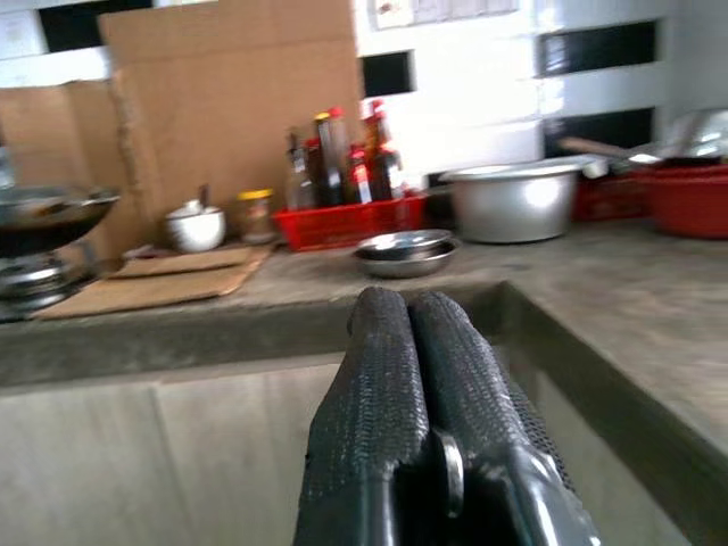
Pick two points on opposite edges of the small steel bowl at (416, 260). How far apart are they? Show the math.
Actual size ≈ 12.6 cm
Edges: (361, 268), (450, 256)
Size in pixels = √((450 − 361)² + (268 − 256)²) = 90 px
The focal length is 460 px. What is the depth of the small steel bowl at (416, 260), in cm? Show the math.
Depth = focal length × actual size ÷ size in pixels = 460 × 12.6 ÷ 90 = 64.4 cm
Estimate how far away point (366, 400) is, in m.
0.062
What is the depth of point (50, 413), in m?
0.639
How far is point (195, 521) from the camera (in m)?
0.681
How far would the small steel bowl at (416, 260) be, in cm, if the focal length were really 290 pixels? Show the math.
Depth = focal length × actual size ÷ size in pixels = 290 × 12.6 ÷ 90 = 40.6 cm
